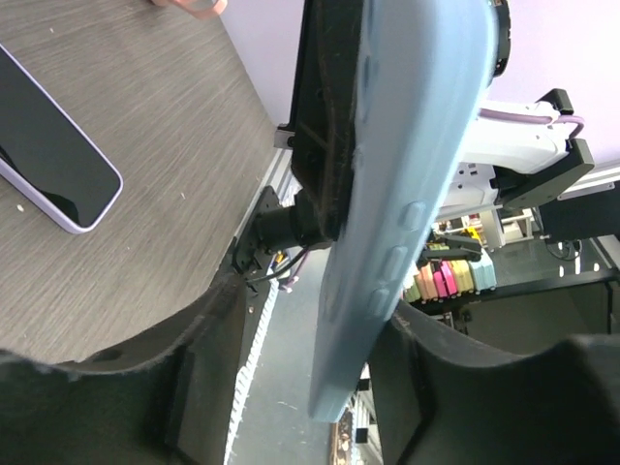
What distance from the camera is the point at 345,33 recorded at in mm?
151

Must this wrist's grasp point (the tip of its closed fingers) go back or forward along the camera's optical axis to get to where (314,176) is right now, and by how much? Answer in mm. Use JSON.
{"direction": "forward", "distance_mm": 27}

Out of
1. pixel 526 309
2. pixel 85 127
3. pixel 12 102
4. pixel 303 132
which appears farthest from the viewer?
pixel 526 309

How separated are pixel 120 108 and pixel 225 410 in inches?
14.76

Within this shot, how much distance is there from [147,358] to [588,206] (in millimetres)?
1069

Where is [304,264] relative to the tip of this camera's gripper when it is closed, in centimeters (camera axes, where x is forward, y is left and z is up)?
(58.5, 0.9, -4.0)

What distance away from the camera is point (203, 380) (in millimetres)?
84

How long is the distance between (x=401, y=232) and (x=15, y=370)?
0.065 m

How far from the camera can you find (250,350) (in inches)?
19.56

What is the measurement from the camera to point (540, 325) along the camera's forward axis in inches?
187.61

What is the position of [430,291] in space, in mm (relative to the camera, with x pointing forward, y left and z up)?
(4772, -1501, -710)

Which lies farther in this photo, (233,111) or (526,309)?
(526,309)

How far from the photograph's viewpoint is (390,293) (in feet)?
0.303

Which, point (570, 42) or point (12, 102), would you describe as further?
point (570, 42)

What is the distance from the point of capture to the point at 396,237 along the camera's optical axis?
0.079 m

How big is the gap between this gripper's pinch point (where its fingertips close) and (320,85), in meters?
0.092

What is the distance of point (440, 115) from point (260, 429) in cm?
50.3

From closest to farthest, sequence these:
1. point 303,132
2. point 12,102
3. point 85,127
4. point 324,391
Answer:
1. point 324,391
2. point 303,132
3. point 12,102
4. point 85,127

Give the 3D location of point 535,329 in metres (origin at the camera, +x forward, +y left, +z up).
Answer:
(4.748, -2.824, -1.200)

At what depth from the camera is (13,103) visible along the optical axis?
274 mm

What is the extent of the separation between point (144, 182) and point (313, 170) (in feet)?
0.914

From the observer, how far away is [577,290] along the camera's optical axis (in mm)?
4910

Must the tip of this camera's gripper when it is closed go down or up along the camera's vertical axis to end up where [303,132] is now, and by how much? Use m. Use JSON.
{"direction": "up", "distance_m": 0.068}

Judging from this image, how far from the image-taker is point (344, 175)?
5.04 inches

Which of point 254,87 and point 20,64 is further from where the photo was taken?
point 254,87

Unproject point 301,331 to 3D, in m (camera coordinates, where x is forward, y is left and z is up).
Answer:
(0.654, 0.016, -0.167)

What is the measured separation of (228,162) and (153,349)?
0.515 m
